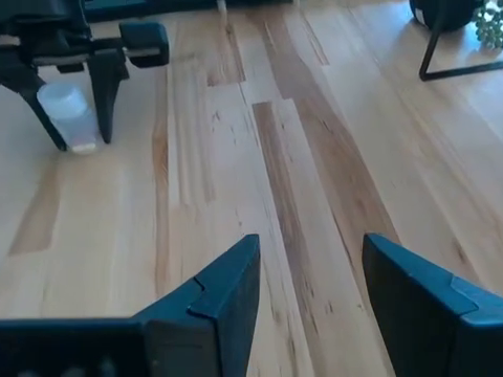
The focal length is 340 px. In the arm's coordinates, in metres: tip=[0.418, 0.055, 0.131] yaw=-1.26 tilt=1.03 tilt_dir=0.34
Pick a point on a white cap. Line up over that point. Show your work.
White cap: pixel (62, 100)
Where the gripper would land: (311, 351)
Error right in the picture ≈ -0.196 m
Error up in the picture ≈ 0.175 m
Picture right, in the arm's axes = (cos(yaw), sin(yaw)) = (cos(-1.26), sin(-1.26)) = (0.306, -0.952)
Picture up, in the arm's axes = (-sin(yaw), cos(yaw)) = (0.952, 0.306)
Move = error right × picture right + error up × picture up = -0.196 × (0.306, -0.952) + 0.175 × (0.952, 0.306) = (0.107, 0.240) m
Target = tip + move = (0.418, 0.055) + (0.107, 0.240) = (0.525, 0.295) m
Distance to move = √(0.107² + 0.240²) = 0.263 m
Lined up before moving (within 0.02 m)? 0.263 ≥ 0.02, so no
